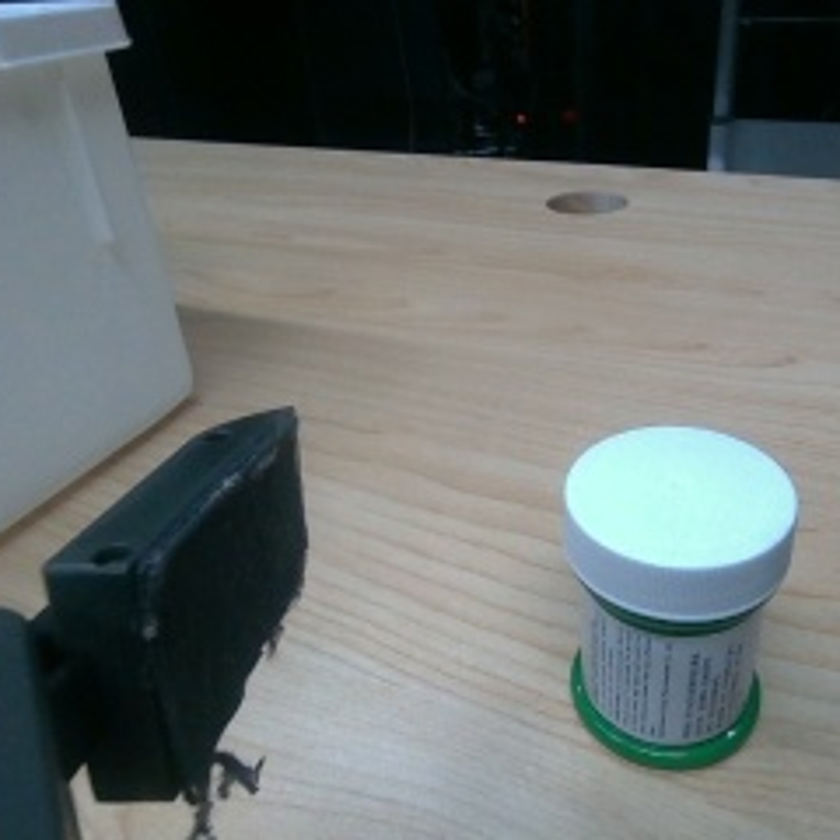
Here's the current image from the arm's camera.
- How long does the jar measure from end to end?
- 65 mm.
- Does the jar measure less than 71 mm from side to side?
- Yep.
- How far from the camera would you say the jar is?
- 120 mm.
